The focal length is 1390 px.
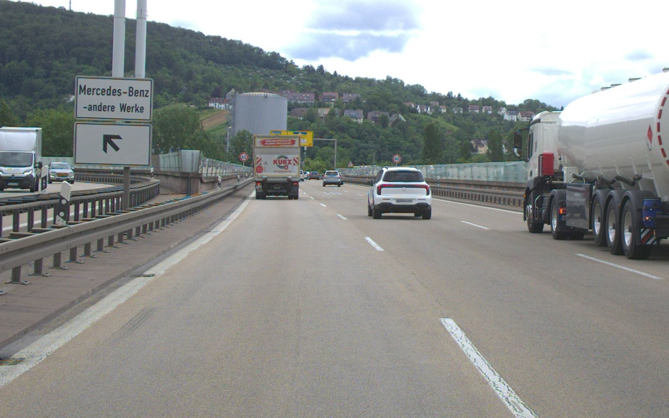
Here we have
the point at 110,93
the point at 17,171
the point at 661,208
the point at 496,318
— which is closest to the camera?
the point at 496,318

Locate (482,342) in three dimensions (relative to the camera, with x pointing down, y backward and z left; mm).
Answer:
(1199, -12574, -1342)

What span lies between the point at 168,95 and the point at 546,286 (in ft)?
41.5

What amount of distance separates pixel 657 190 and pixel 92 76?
1301cm

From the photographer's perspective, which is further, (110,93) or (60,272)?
(110,93)

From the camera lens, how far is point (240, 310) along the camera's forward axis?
15161mm

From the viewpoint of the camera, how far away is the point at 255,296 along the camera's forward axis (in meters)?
16.8

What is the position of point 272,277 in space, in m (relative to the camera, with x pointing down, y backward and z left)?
(0.96, -19.55, 0.88)

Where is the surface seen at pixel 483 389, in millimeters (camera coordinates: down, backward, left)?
(1274, -9878, -1061)

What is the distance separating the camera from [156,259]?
74.2 feet

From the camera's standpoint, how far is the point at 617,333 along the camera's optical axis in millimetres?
13270

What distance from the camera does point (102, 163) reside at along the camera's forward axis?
2891 centimetres

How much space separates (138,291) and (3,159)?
5548 centimetres

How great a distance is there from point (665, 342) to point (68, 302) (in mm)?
6378

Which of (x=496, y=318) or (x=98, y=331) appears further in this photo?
(x=496, y=318)

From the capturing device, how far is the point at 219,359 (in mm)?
11274

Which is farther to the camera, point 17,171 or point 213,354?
point 17,171

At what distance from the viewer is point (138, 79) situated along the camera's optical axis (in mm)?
28902

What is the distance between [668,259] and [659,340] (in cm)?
1064

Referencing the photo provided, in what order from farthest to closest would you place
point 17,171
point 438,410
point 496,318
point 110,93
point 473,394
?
1. point 17,171
2. point 110,93
3. point 496,318
4. point 473,394
5. point 438,410

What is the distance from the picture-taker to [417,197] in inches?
1697

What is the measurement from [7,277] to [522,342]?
19.8 feet

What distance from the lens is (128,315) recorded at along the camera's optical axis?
47.5 feet
